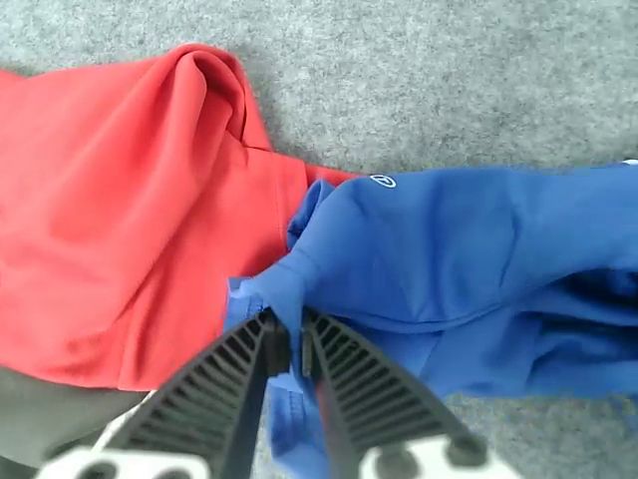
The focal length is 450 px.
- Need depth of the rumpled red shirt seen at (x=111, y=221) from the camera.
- Around 18.8 centimeters
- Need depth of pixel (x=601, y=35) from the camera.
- Around 23.5 centimeters
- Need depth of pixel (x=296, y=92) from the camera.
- Around 26.0 centimeters
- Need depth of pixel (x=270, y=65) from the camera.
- Around 26.5 centimeters
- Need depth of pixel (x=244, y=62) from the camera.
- Around 26.8 centimeters
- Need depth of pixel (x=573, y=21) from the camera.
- Around 23.8 centimeters
